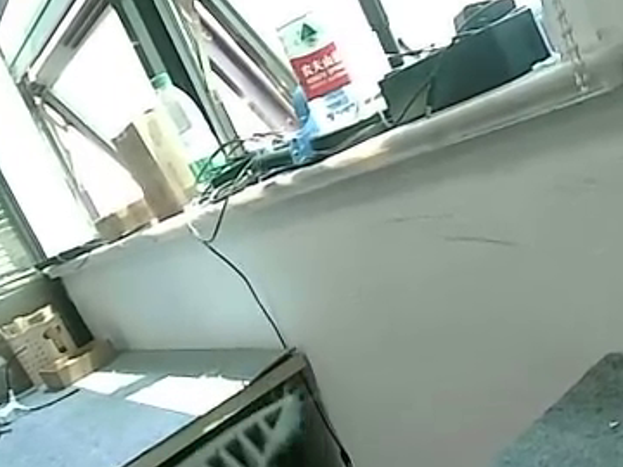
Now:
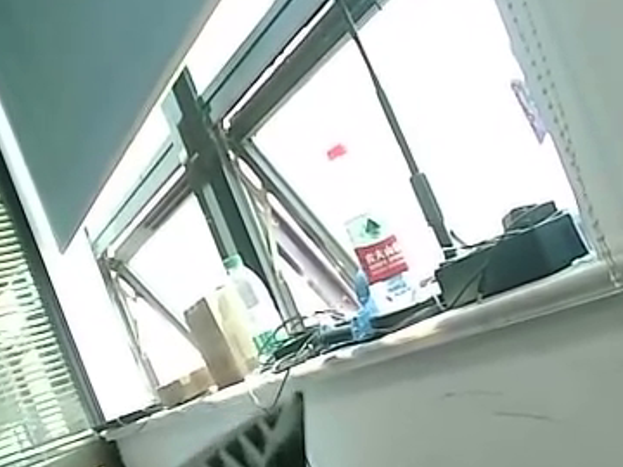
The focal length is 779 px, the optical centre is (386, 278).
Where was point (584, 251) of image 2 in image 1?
[546, 53]
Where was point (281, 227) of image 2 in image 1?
[213, 41]
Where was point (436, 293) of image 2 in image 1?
[382, 108]
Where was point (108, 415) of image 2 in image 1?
[48, 252]
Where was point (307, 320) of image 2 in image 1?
[246, 144]
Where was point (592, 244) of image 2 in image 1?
[556, 44]
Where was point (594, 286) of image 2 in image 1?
[557, 92]
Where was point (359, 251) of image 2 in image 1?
[294, 63]
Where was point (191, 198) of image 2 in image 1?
[110, 9]
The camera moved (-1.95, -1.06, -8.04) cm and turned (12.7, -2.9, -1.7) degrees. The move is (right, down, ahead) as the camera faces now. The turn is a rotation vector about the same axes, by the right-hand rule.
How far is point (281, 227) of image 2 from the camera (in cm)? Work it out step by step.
Same point in image 1: (213, 41)
Lens distortion: small
Corrected for the turn = (213, 41) rotated by (-12.7, 2.9, 1.7) degrees = (265, 218)
Parallax in x = 265 - 281 = -16 px
Pixels from centre = 265 - 386 = -121 px
Depth = (focal length × move right - pixels from centre × move ahead) / parallax = (779 × (-1.95) - (-121) × (-8.04)) / (-16) = (-1519.05 - 972.84) / (-16) = -2491.89 / (-16) = 155.7 cm
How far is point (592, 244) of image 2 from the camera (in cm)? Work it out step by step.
Same point in image 1: (556, 44)
Lens distortion: small
Corrected for the turn = (556, 44) rotated by (-12.7, 2.9, 1.7) degrees = (595, 227)
Parallax in y = 227 - 244 = -17 px
Pixels from centre = 227 - 278 = -51 px
Depth = (focal length × move down - pixels from centre × move ahead) / parallax = (779 × (-1.06) - (-51) × (-8.04)) / (-17) = (-825.74 - 410.04) / (-17) = -1235.78 / (-17) = 72.7 cm
